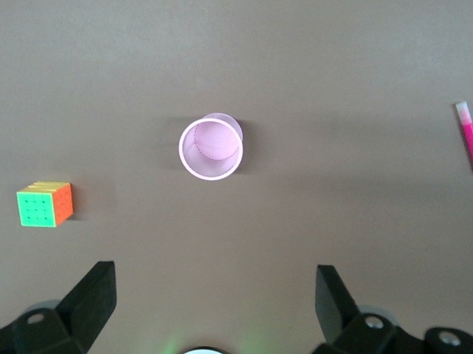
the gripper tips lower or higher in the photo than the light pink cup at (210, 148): lower
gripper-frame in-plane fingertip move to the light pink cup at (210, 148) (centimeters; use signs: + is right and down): -3.5, -4.0
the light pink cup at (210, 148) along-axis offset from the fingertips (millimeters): 414
